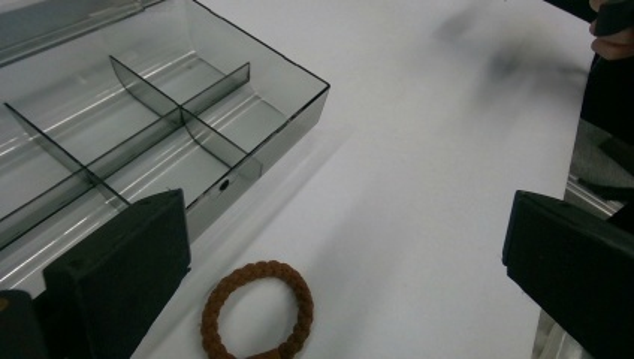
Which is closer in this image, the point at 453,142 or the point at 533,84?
the point at 453,142

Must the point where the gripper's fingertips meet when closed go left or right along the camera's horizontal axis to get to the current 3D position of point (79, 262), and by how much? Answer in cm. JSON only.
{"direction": "left", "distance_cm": 5.1}

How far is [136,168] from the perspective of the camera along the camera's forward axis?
186mm

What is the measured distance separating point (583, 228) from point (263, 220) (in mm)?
152

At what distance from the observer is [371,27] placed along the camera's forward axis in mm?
325

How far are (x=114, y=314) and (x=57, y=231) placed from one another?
0.13 meters

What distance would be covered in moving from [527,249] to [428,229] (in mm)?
140

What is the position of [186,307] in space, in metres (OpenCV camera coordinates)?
(-0.063, 0.062, 0.156)

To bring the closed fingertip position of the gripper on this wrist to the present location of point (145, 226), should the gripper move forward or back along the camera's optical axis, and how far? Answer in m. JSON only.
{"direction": "back", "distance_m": 0.045}

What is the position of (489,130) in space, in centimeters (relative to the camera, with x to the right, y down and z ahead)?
(14.8, -4.2, 27.6)

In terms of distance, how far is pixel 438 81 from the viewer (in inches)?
11.78

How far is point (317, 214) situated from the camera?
19.8 cm

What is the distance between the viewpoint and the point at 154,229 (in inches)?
2.80

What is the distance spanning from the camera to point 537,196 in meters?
0.07

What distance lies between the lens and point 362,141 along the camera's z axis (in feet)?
0.78

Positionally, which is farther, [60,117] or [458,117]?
[458,117]

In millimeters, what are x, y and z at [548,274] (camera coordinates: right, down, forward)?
(49, 20, 68)

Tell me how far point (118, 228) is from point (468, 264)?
0.20 metres

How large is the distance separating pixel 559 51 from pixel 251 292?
0.44 m

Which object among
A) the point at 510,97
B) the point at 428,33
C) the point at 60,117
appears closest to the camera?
the point at 60,117

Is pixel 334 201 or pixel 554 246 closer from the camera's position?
pixel 554 246

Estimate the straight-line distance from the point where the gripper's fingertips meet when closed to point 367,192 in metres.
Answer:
0.10

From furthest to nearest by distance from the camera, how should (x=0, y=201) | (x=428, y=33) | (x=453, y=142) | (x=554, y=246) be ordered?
(x=428, y=33) > (x=453, y=142) > (x=0, y=201) > (x=554, y=246)

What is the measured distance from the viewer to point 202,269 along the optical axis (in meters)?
0.17

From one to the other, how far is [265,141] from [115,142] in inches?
3.90

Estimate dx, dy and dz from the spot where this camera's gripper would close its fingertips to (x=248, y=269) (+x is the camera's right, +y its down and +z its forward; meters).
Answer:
(-0.044, 0.038, 0.051)

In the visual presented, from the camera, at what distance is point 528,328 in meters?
0.18
